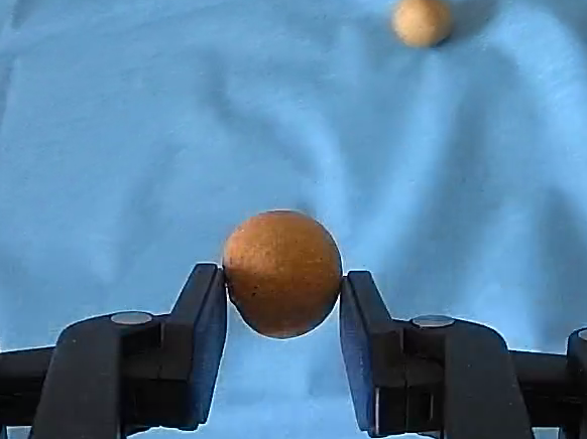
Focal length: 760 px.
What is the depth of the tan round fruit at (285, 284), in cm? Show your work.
Physical size: about 2.3 cm
Edges: (272, 212), (295, 336)
Size in pixels = sqrt((295 - 272)^2 + (336 - 212)^2) = 126 px
Distance from the camera = focal length * physical size / size in pixels = 760 * 2.3 / 126 = 13.9 cm
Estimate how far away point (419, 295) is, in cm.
26.0
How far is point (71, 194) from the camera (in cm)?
33.4
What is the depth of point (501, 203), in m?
0.276
